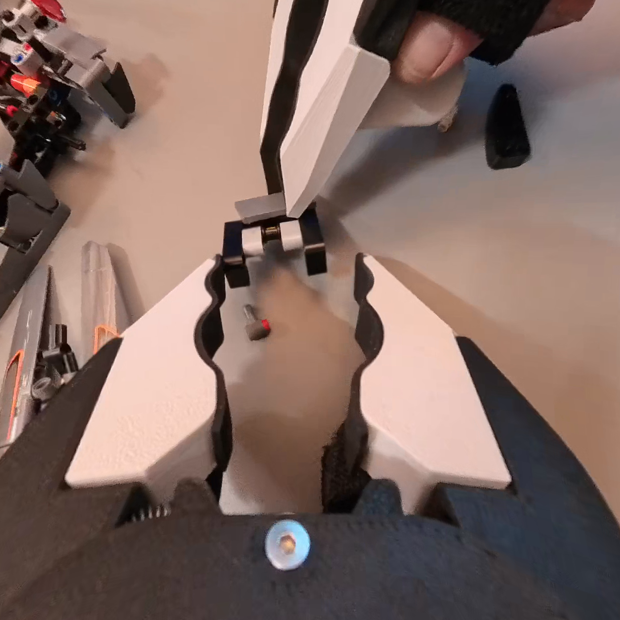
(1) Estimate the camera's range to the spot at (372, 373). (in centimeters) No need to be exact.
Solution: 8 cm.
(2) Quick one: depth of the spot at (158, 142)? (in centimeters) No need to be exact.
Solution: 18 cm.
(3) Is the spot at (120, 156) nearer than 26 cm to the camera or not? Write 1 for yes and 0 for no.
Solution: 1
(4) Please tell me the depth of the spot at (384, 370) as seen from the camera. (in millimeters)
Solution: 83 mm.
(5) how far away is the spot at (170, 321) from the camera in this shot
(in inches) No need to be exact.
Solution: 4 in.
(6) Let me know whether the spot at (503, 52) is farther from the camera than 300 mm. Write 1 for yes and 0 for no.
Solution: 0
